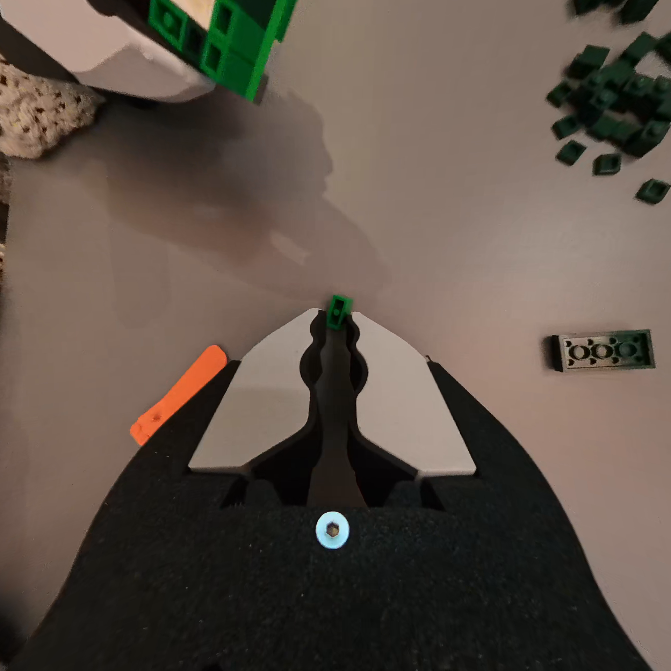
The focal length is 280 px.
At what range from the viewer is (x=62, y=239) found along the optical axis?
19.9 cm

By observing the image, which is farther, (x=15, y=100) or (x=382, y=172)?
(x=15, y=100)

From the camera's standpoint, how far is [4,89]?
169 millimetres

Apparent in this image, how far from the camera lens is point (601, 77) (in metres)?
0.119

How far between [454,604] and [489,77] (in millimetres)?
203

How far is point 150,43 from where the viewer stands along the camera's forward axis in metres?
0.080

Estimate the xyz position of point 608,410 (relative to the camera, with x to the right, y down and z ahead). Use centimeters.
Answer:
(11.8, 3.3, 12.2)

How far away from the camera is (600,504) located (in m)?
0.121

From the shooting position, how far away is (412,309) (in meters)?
0.143

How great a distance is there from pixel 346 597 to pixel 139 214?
22.7 cm

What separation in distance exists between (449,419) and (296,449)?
4.1 centimetres

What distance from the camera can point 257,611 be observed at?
0.133 ft

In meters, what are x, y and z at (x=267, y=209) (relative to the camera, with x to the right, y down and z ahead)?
(-0.040, -0.073, 0.164)

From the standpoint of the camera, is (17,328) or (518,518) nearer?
(518,518)

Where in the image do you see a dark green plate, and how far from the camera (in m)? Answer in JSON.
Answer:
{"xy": [604, 350], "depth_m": 0.119}

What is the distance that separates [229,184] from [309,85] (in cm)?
7.2

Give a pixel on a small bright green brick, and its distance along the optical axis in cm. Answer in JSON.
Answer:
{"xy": [338, 312], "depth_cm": 14.0}

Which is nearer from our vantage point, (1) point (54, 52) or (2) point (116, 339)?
(1) point (54, 52)

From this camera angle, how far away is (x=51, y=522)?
0.189 meters
